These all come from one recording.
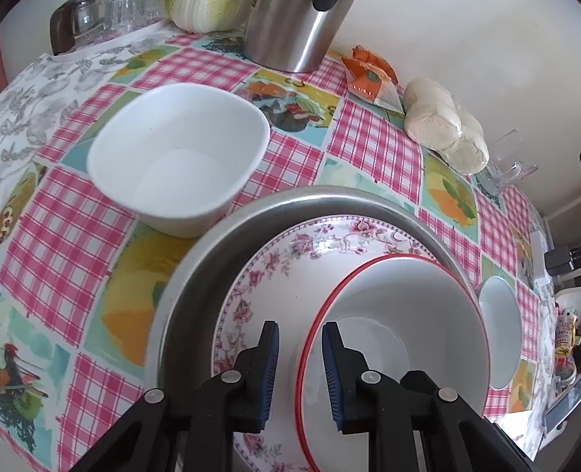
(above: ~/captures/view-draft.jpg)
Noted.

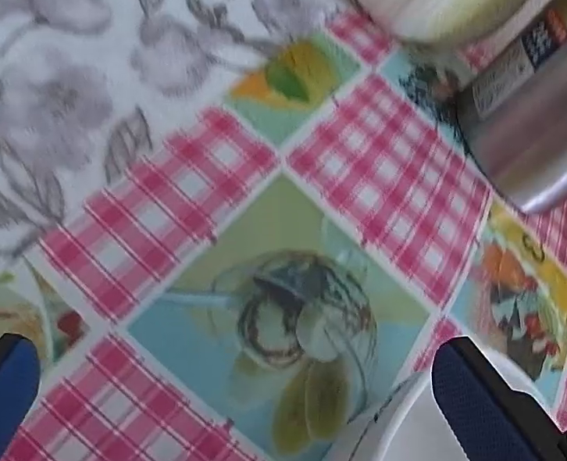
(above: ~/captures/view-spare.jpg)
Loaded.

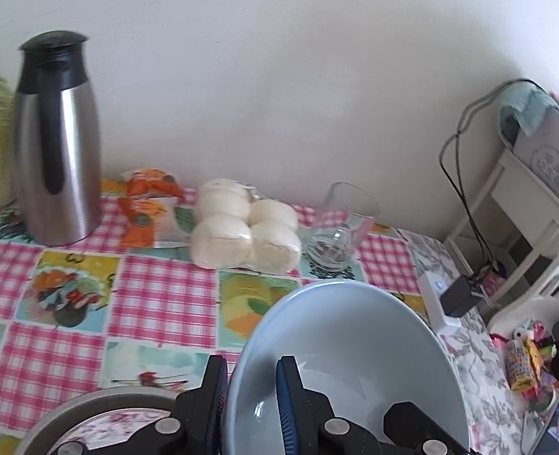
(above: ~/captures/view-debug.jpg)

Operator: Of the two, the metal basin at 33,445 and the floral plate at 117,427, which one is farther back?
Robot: floral plate
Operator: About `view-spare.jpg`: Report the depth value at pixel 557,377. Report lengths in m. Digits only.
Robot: 0.282
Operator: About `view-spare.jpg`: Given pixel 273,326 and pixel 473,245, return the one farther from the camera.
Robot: pixel 473,245
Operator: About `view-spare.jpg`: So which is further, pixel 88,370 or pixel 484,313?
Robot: pixel 484,313
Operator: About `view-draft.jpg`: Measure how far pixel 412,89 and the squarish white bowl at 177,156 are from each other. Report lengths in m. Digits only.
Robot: 0.339
